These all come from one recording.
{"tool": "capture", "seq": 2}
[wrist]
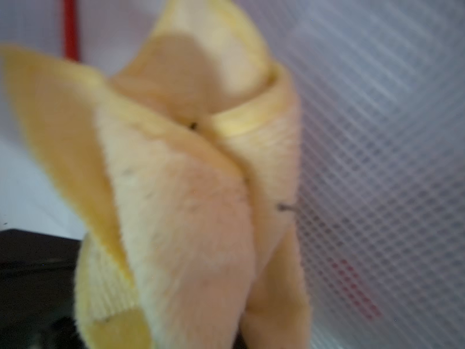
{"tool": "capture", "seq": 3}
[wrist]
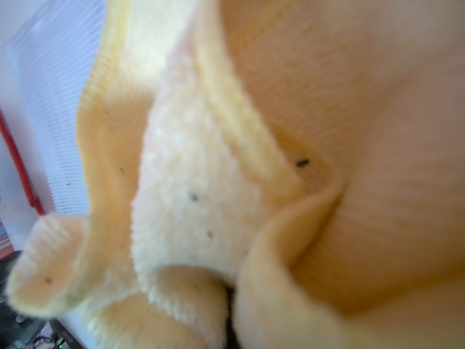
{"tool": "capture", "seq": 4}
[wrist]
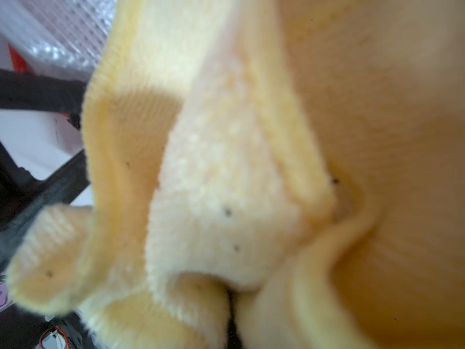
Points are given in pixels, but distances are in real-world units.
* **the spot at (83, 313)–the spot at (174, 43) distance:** 3.4 in
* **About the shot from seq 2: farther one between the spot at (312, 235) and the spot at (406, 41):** The spot at (312, 235)
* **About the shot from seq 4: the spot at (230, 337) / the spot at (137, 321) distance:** 1.3 in
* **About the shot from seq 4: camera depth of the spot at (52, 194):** 2.9 in
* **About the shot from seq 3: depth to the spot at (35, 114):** 6.2 in
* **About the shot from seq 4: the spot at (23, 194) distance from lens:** 3.0 in
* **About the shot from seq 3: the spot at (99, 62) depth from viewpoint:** 3.3 in
